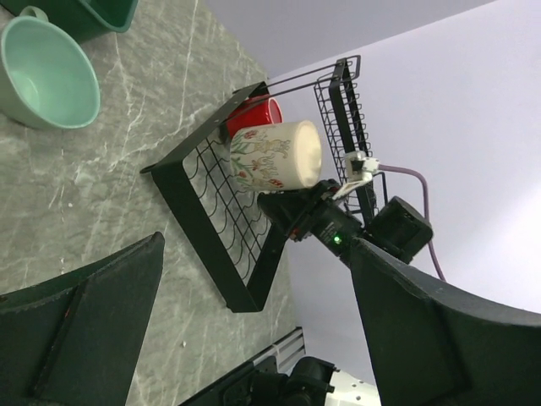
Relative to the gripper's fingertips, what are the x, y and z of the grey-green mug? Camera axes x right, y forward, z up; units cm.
(-21.3, 17.6, 13.4)

